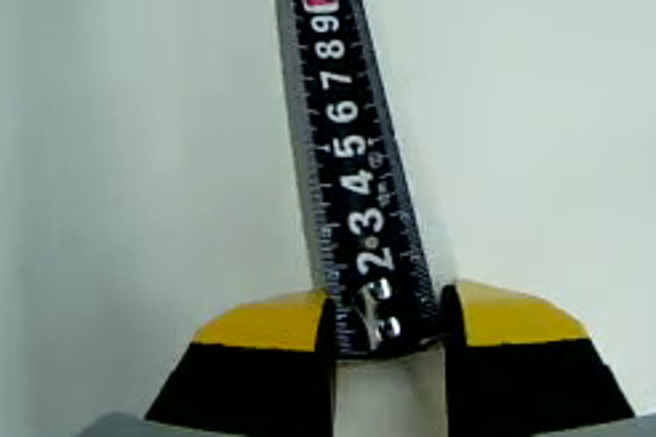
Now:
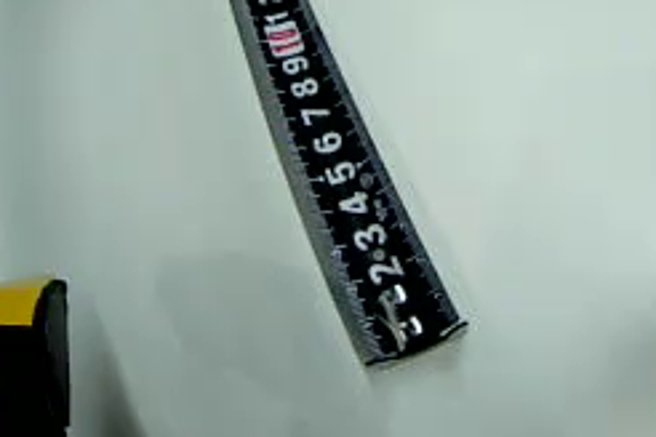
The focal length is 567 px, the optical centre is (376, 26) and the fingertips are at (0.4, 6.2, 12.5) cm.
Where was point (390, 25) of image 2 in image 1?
[431, 1]
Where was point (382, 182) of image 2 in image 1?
[391, 165]
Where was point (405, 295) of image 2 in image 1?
[390, 291]
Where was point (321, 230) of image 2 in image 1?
[315, 203]
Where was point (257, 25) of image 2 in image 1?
out of view
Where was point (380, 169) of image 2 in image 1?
[391, 150]
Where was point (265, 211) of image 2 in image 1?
[261, 171]
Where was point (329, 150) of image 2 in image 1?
[342, 120]
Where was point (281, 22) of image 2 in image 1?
out of view
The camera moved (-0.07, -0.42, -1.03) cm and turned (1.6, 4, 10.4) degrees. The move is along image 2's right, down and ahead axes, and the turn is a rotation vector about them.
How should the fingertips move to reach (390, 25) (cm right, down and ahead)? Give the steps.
In image 1: (431, 1)
Lens distortion: small
Corrected for the turn = (431, 1) rotated by (-1.6, -4, -10.4) degrees = (387, 11)
Shift in y = 11 - 25 = -14 px
Pixels from centre = 11 - 26 = -15 px
Depth = (focal length * move down - pixels from centre * move ahead) / shift = (567 * (-0.42) - (-15) * (-1.03)) / (-14) = (-238.14 - 15.45) / (-14) = -253.59 / (-14) = 18.1 cm
Right of the camera = (x - centre x) * depth / focal length = (390 - 376) * 18.1 / 567 = 0.4 cm
Down from the camera = (y - centre y) * depth / focal length = (25 - 26) * 18.1 / 567 = 0.0 cm
From the fingertips = (right, down, depth) - fingertips = (0.4, 0.0, 18.1) - (0.4, 6.2, 12.5) = (0.0, -6.2, 5.6) cm
Between the fingers? no
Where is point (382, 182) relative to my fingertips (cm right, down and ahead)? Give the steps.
In image 1: (391, 165)
Lens distortion: small
Corrected for the turn = (391, 165) rotated by (-1.6, -4, -10.4) degrees = (378, 180)
Shift in x = 378 - 382 = -4 px, too small to triangulate
Estimated depth ~ 14.5 cm
Right of the camera = (x - centre x) * depth / focal length = (382 - 376) * 14.5 / 567 = 0.2 cm
Down from the camera = (y - centre y) * depth / focal length = (182 - 26) * 14.5 / 567 = 4.0 cm
From the fingertips = (right, down, depth) - fingertips = (0.2, 4.0, 14.5) - (0.4, 6.2, 12.5) = (-0.2, -2.2, 2.0) cm
Between the fingers? no
